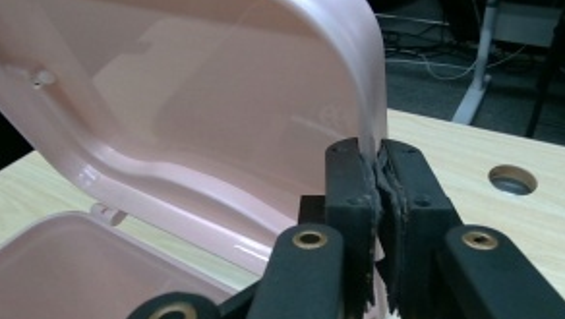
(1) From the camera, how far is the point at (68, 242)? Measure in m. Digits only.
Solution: 0.279
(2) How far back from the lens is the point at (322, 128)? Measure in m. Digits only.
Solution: 0.151
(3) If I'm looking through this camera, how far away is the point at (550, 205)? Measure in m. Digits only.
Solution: 0.390
